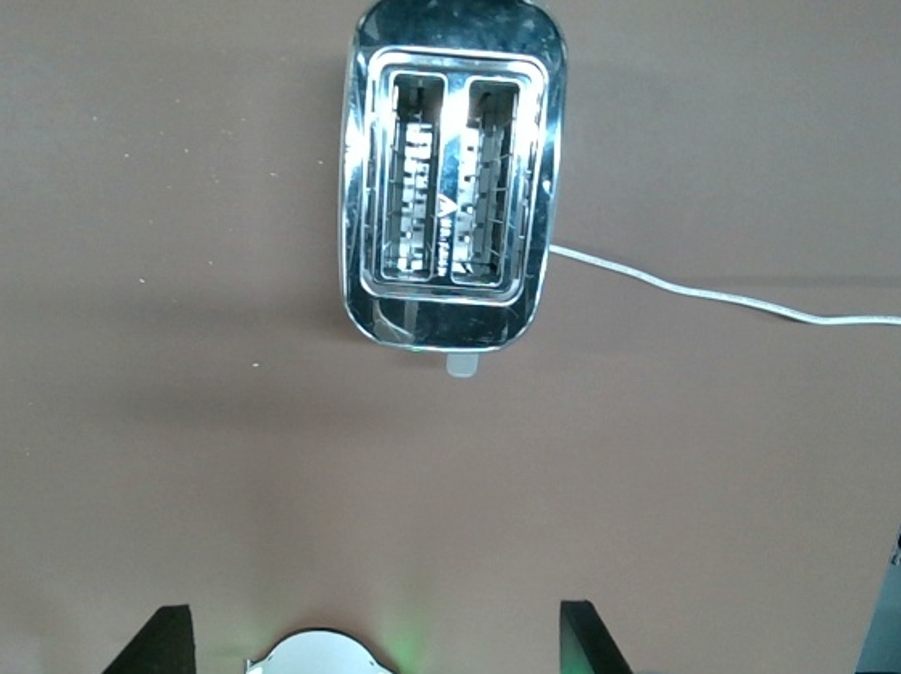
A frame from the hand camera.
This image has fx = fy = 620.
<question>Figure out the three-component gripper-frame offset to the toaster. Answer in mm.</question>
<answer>36 right, 174 up, 294 forward</answer>
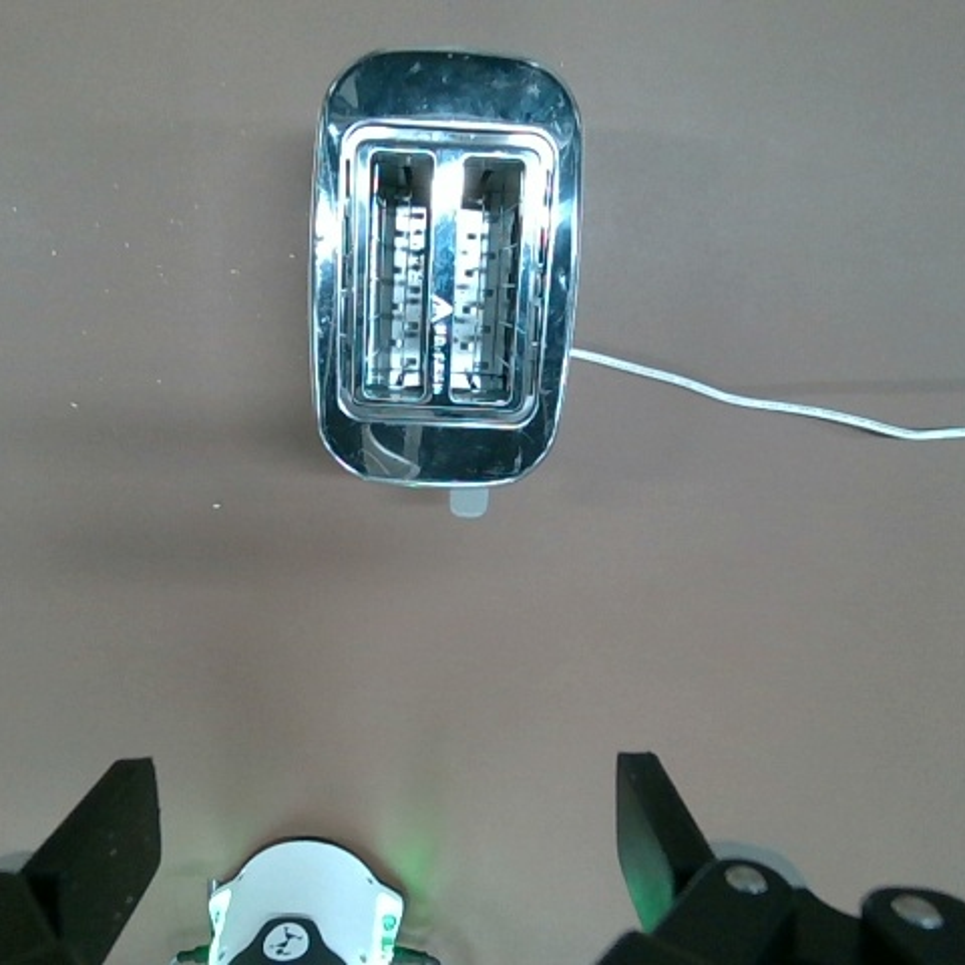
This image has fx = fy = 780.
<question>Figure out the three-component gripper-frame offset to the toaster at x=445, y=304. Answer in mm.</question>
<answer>17 right, 130 up, 302 forward</answer>
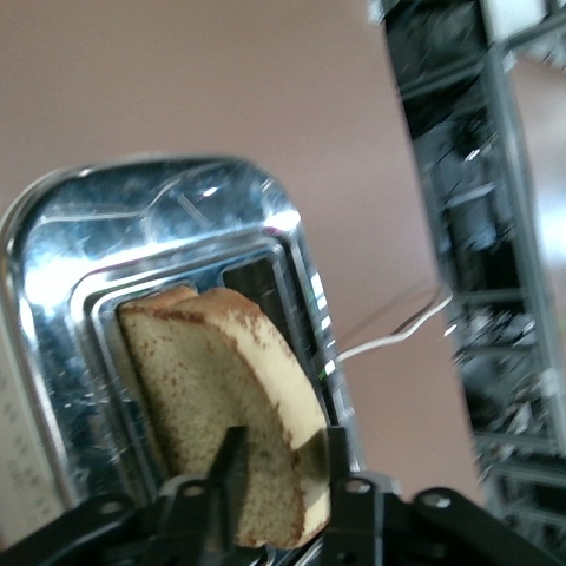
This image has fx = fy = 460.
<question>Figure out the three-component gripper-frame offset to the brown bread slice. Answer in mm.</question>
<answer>25 left, 22 up, 0 forward</answer>
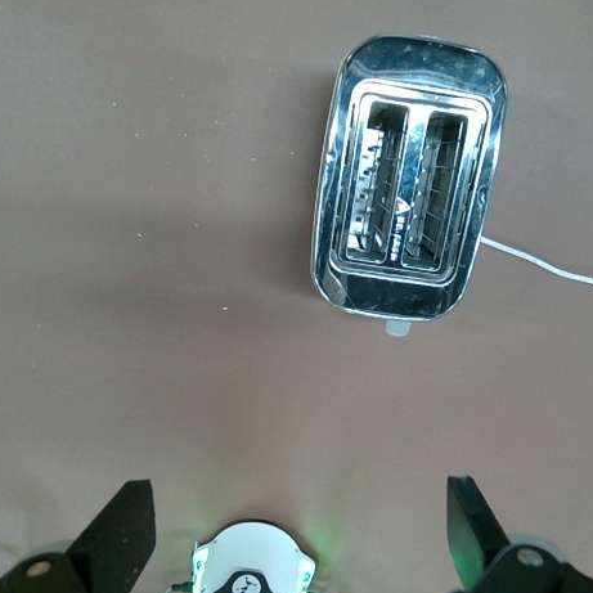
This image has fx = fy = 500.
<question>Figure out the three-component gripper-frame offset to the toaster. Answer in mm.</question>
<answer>79 right, 141 up, 291 forward</answer>
